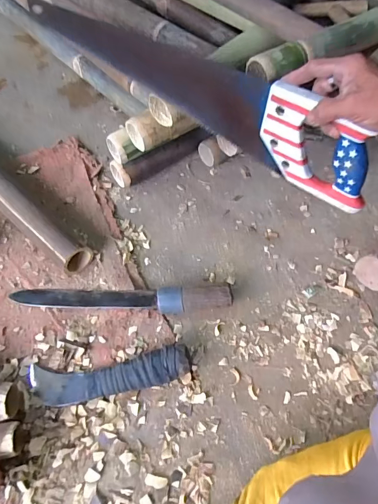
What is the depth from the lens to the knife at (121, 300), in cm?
56.6
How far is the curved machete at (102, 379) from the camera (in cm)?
50.5
